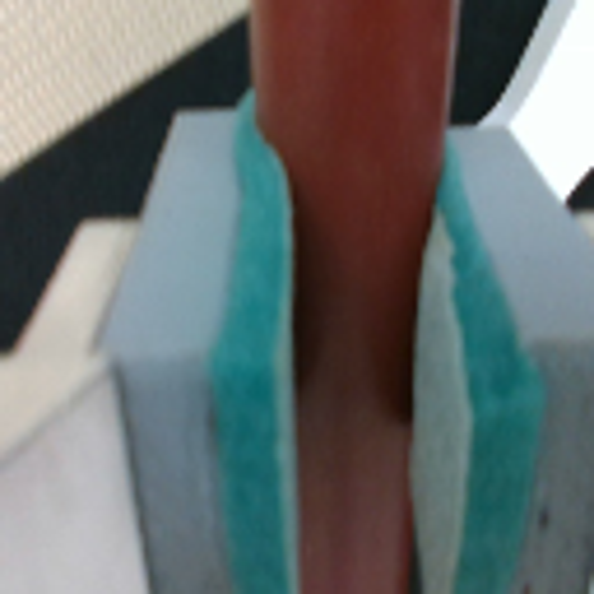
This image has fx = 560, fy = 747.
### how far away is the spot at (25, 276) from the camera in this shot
144 mm

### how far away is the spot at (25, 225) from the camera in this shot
141 mm

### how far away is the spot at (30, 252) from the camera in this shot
143 mm

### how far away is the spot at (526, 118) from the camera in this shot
130 mm

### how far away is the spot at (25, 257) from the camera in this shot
143 mm

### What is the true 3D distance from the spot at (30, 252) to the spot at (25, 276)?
5 mm

